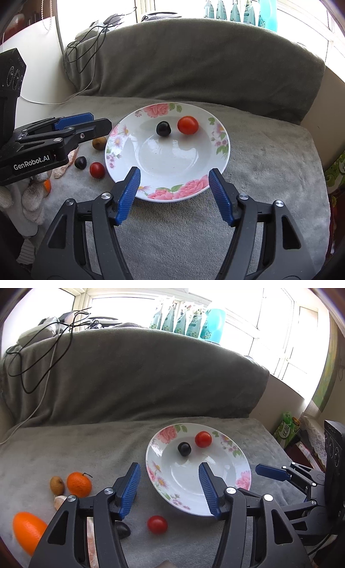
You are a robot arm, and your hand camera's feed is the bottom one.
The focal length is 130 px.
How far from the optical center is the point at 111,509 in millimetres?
63

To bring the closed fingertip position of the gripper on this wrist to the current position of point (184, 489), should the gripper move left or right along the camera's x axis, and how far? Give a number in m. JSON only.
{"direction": "right", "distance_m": 0.021}

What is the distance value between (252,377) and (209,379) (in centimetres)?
15.8

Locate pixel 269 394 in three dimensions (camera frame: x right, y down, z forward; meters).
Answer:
(0.398, -0.150, 0.409)

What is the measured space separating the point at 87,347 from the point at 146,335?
0.115 m

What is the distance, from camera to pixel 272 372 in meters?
1.274

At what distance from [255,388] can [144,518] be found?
0.453 metres

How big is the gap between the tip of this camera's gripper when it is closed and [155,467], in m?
0.055

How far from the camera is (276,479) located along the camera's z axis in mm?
141

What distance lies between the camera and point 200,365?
0.889 ft

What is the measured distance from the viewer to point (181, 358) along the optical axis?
0.250 metres

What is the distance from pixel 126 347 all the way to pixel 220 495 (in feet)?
0.868

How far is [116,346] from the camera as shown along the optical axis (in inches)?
7.74

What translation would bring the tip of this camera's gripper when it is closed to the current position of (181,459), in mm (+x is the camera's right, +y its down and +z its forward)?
(20, 14, 94)

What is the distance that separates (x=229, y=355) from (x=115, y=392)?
0.940 ft

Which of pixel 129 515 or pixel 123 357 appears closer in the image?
pixel 129 515

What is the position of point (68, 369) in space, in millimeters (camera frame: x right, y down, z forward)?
(-203, -123, 187)

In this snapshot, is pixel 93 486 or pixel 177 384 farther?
pixel 177 384

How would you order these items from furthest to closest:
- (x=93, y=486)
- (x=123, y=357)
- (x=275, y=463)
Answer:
(x=275, y=463)
(x=123, y=357)
(x=93, y=486)

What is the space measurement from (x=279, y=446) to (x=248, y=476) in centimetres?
26.0

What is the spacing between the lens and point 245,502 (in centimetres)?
6.2

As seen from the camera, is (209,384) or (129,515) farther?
(209,384)

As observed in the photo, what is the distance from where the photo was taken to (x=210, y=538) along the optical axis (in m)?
0.127

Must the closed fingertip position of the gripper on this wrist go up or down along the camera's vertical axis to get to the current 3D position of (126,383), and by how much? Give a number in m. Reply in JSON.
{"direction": "up", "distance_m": 0.134}

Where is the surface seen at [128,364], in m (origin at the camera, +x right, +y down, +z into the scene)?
(-0.081, -0.131, 0.229)

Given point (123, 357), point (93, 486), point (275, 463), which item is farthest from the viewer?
point (275, 463)

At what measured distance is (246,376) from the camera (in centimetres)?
31.9
